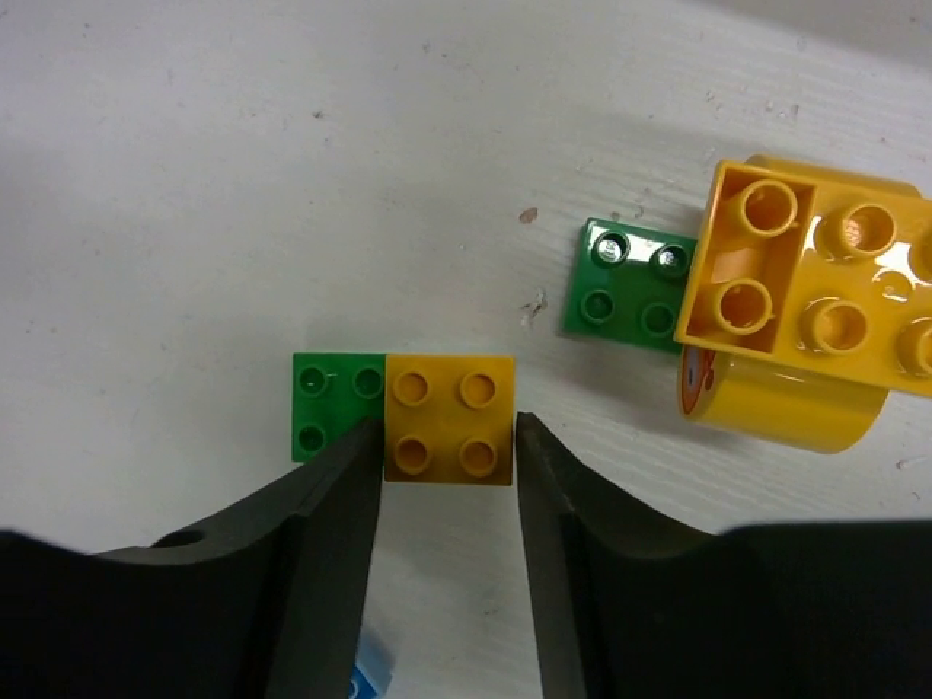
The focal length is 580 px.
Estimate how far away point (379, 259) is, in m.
0.169
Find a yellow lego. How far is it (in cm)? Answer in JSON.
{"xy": [810, 280], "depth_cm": 9.3}
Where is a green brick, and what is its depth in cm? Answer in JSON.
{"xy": [632, 270], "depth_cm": 15.2}
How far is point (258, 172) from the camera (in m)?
0.173
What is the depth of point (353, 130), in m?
0.170
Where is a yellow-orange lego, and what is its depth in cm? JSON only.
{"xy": [447, 404], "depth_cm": 13.8}
